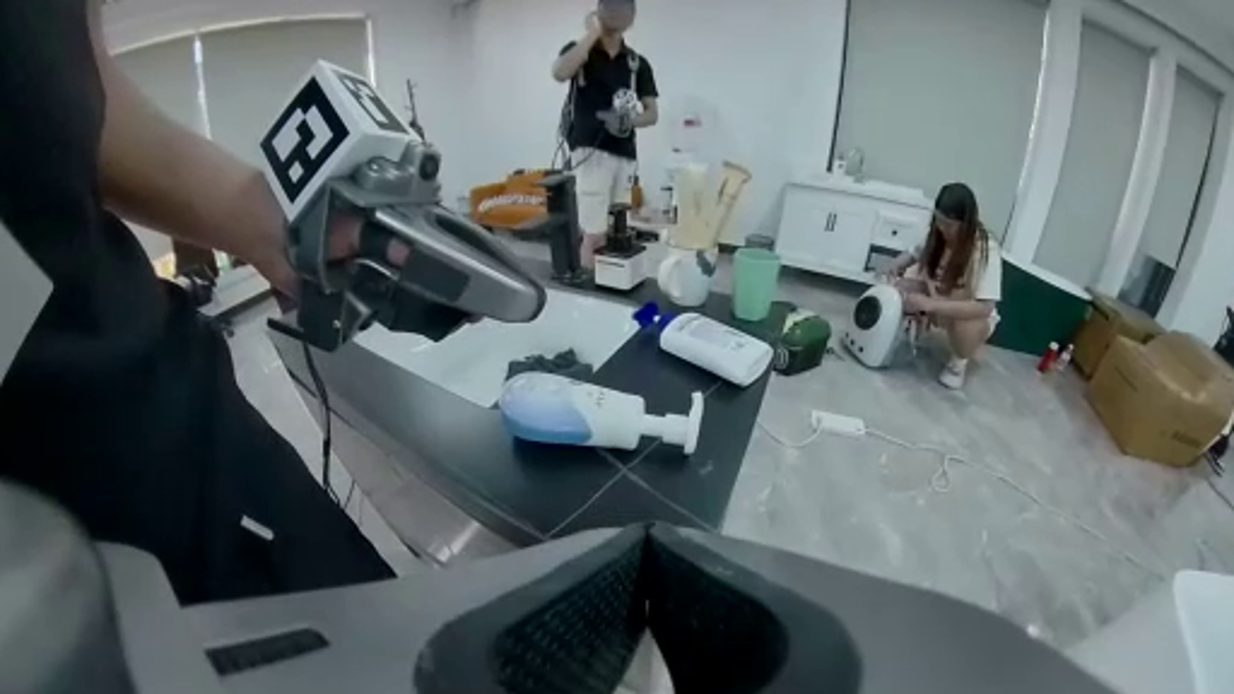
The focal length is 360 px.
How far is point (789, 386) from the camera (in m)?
1.62
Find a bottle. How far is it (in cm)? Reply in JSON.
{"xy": [541, 406], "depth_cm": 28.8}
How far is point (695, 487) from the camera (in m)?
0.28
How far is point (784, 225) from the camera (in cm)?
246.7
